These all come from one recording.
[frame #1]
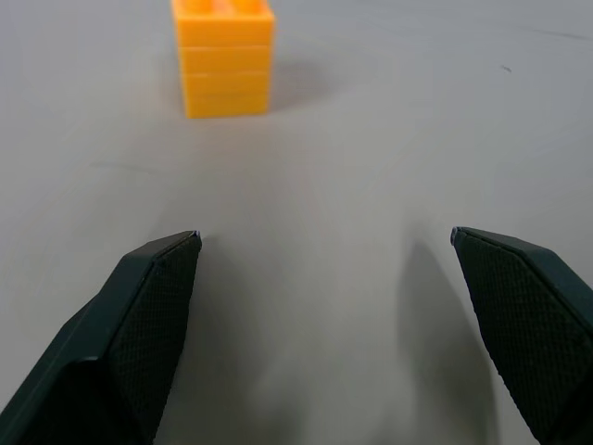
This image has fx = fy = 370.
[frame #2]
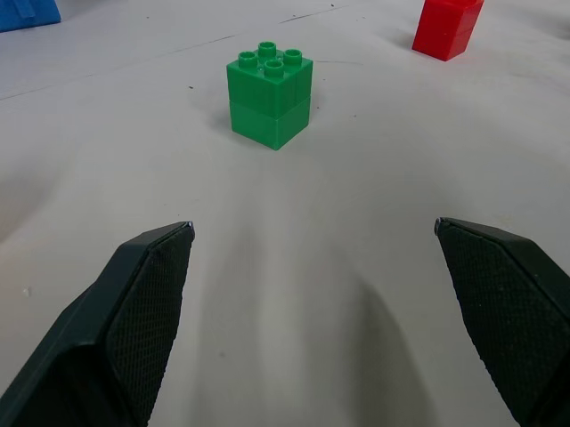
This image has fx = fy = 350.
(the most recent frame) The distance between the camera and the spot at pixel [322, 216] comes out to 151 millimeters.
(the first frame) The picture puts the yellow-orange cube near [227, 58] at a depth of 121 millimeters.
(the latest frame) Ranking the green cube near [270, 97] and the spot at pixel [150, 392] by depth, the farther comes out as the green cube near [270, 97].
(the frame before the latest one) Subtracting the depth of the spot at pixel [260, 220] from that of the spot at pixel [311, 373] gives -24 millimeters.
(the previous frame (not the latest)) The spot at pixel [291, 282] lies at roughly 101 millimeters from the camera.
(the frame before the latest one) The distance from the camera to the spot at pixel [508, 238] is 85 millimeters.
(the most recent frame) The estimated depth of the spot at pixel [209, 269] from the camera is 131 millimeters.
